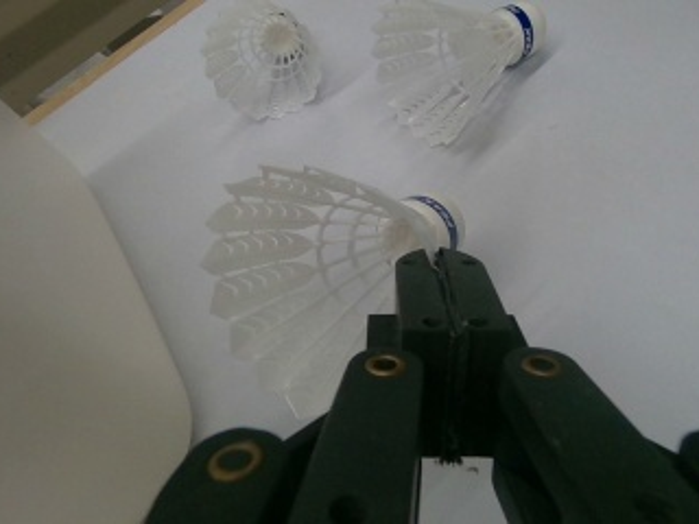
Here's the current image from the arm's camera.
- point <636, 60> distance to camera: 0.202 m
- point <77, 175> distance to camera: 0.290 m
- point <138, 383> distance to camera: 0.161 m
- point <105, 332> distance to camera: 0.163 m
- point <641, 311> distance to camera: 0.146 m
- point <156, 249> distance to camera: 0.258 m
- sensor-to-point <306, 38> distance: 0.284 m
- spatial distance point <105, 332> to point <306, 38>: 0.206 m
